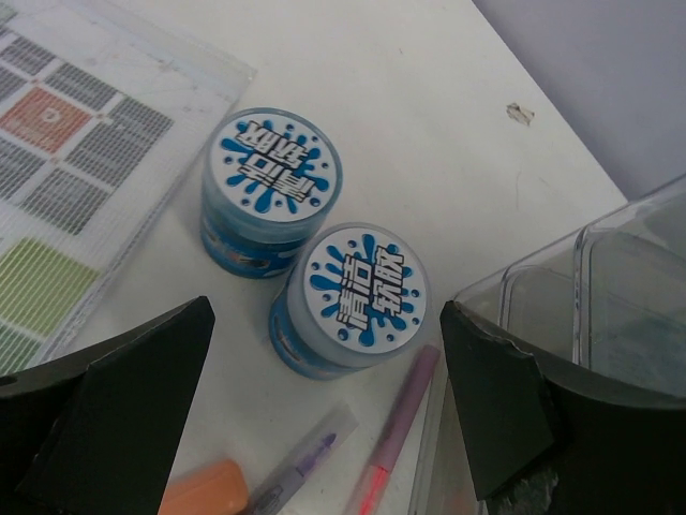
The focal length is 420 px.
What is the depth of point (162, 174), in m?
0.24
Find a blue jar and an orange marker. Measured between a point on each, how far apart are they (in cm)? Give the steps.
Blue jar: at (272, 177), depth ~ 19.1 cm
Orange marker: at (215, 490), depth ~ 18.4 cm
Gap in the image plane ~ 14.2 cm
Depth gap = 19.1 - 18.4 = 0.7 cm
Distance = sqrt(gap in the image plane**2 + depth gap**2) = sqrt(14.2**2 + 0.7**2) = 14.2 cm
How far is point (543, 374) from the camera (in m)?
0.08
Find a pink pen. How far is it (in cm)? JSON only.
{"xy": [372, 483], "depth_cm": 22.2}
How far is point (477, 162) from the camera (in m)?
0.34
